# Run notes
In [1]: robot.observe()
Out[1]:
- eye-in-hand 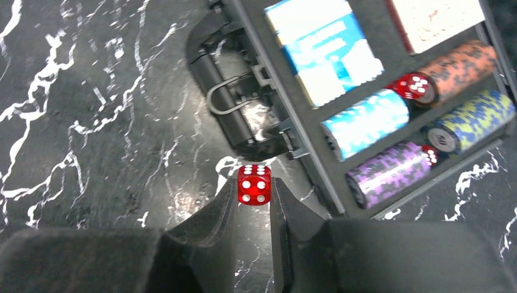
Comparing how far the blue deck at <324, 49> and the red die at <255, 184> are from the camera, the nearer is the red die.
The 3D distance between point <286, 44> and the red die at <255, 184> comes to 13 centimetres.
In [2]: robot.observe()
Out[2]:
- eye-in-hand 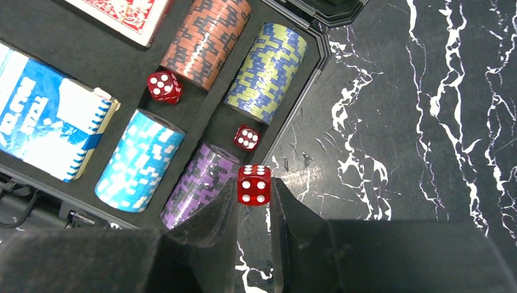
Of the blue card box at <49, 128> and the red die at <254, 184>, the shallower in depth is the red die.
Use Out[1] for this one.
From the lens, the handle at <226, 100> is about 25 centimetres away.
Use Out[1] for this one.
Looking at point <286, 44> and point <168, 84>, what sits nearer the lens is point <286, 44>.
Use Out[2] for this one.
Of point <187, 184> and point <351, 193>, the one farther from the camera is point <351, 193>.
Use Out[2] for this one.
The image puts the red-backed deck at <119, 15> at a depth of 18 centimetres.
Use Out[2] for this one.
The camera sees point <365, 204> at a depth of 28 centimetres.
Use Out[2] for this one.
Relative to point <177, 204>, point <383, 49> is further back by 7 centimetres.
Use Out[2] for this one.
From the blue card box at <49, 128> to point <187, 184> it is 10 centimetres.
